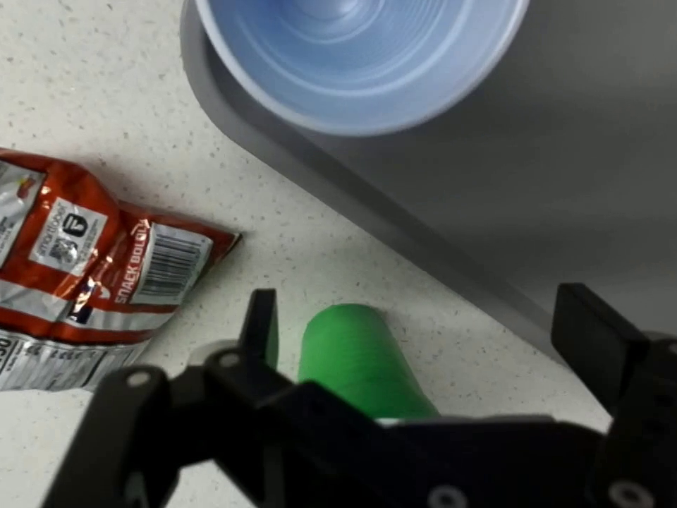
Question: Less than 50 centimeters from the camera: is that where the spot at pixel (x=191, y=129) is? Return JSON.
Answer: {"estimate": true}

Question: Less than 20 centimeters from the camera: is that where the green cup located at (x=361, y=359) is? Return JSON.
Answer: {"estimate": false}

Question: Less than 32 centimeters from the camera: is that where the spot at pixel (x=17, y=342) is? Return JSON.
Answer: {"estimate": true}

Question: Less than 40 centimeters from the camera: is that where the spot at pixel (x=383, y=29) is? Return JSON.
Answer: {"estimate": true}

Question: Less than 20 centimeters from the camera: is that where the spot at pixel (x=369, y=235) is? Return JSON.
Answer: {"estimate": false}

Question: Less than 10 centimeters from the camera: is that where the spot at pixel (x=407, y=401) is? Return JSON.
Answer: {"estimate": false}

